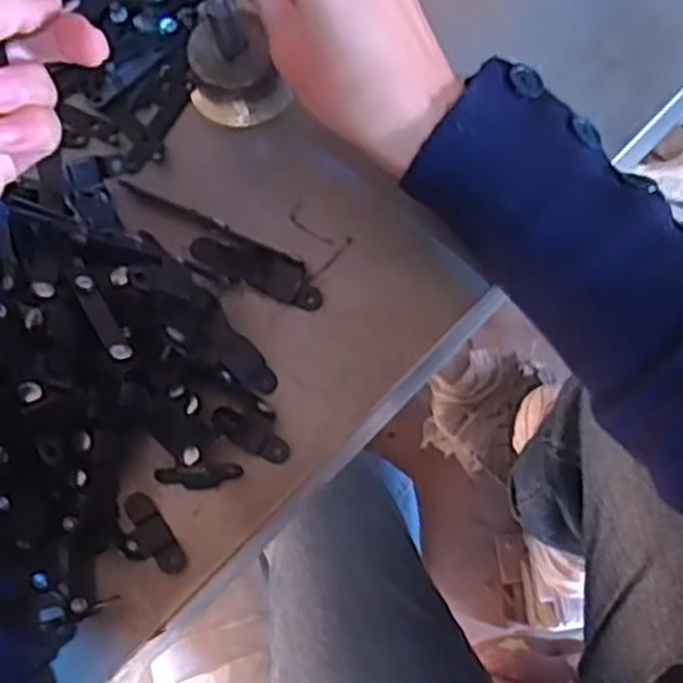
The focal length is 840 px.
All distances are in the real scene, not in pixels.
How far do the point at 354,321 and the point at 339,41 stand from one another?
0.10 m

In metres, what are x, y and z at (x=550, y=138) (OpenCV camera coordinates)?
(0.079, -0.074, 0.323)

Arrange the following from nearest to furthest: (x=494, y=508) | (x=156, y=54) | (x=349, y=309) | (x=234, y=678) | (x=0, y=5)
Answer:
1. (x=0, y=5)
2. (x=349, y=309)
3. (x=156, y=54)
4. (x=234, y=678)
5. (x=494, y=508)

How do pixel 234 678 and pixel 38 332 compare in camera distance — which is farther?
pixel 234 678

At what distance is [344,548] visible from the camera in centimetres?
60.1

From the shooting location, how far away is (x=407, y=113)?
1.041 ft

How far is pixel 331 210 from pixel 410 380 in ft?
0.27

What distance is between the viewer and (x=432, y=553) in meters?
1.14

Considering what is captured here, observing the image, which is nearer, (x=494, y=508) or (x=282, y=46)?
(x=282, y=46)

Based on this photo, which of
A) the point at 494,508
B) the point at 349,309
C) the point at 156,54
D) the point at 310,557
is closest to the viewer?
the point at 349,309

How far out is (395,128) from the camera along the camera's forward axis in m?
0.32

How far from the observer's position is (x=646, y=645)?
1.665 feet

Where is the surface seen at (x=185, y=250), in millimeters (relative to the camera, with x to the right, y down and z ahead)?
(-65, -36, 370)

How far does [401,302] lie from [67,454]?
14.5cm

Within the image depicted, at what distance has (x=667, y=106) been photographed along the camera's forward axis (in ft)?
1.25

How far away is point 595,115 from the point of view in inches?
15.16

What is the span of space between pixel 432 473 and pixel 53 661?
0.87m

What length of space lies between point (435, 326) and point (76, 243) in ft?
0.47

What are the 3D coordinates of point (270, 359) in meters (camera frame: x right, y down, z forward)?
(-0.029, 0.009, 0.351)

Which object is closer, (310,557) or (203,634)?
(310,557)

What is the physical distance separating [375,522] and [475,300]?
1.032 feet

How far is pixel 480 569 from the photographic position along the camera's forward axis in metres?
1.10

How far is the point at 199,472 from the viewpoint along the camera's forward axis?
0.32 m
